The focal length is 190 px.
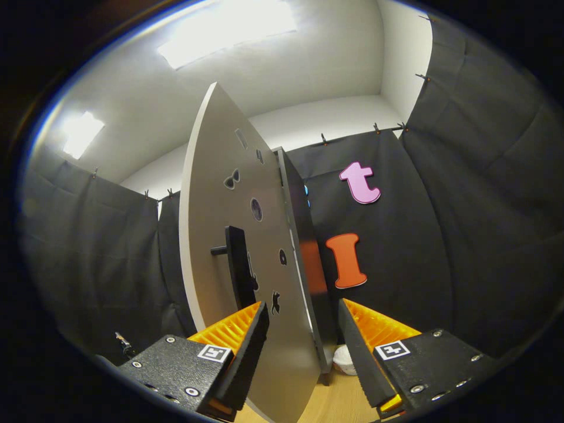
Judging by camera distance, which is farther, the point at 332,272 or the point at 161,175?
the point at 161,175

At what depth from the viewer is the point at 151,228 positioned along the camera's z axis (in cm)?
113.2

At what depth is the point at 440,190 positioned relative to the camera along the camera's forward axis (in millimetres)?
554

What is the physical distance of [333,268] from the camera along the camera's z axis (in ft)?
2.428

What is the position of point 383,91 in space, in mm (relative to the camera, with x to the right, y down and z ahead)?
(1018, -1466, 1377)

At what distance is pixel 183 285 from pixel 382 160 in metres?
1.392

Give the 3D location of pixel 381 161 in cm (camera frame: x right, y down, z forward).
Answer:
(47.7, -27.9, 79.2)

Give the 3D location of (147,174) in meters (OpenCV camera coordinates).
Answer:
(-1.843, -0.580, 2.034)

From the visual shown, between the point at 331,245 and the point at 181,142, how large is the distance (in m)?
2.291

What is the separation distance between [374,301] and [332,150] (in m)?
0.859

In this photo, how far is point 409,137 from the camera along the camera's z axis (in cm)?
72.0

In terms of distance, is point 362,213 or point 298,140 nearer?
point 362,213

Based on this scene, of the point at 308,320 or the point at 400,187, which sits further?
the point at 400,187

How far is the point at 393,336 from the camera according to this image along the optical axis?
0.067 metres

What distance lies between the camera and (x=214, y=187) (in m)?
0.197

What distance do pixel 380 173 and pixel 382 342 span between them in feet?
2.862

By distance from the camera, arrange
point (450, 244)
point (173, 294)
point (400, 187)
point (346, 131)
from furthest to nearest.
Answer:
point (346, 131) → point (173, 294) → point (400, 187) → point (450, 244)

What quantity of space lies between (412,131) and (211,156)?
0.933 metres

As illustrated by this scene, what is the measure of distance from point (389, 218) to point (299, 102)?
69.53 inches

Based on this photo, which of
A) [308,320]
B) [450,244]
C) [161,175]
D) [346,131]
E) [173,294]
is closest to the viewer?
[308,320]

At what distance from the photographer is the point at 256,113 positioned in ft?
6.161

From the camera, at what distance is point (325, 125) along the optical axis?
155.0cm

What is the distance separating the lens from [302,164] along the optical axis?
969 millimetres
